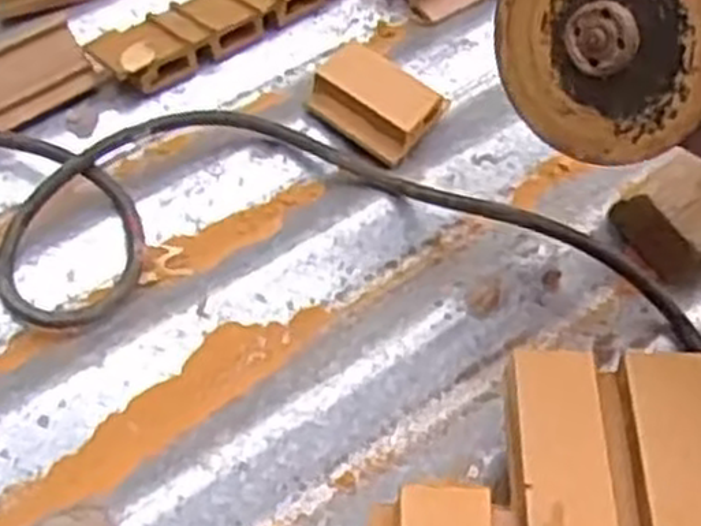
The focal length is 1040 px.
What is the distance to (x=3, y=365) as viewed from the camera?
0.52m

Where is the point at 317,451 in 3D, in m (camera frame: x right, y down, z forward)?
(-0.016, 0.089, 0.500)

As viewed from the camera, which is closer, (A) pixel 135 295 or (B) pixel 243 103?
(A) pixel 135 295

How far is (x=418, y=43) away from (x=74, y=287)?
0.883 ft

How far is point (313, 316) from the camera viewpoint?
1.797 ft

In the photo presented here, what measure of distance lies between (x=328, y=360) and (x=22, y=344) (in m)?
0.15

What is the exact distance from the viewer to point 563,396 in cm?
45.9

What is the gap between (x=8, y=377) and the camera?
50.8 cm

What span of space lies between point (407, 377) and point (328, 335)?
0.05 meters

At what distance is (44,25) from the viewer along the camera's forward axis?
26.09 inches

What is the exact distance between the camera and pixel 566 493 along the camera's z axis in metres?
0.43

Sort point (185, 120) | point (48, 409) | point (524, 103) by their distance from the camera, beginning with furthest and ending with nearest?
point (185, 120), point (48, 409), point (524, 103)

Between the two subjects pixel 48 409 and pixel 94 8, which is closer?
pixel 48 409

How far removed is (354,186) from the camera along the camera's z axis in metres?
0.59

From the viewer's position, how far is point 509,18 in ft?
1.44

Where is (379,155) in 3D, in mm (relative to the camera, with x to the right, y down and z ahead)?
(17, -62, 602)

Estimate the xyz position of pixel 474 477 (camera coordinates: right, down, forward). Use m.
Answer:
(0.058, 0.100, 0.495)

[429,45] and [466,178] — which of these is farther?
[429,45]

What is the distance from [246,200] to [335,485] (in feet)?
0.58

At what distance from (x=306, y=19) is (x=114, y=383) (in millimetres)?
280

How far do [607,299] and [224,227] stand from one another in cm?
21.2

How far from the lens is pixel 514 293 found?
552mm

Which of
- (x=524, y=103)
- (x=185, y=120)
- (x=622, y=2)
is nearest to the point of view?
(x=622, y=2)
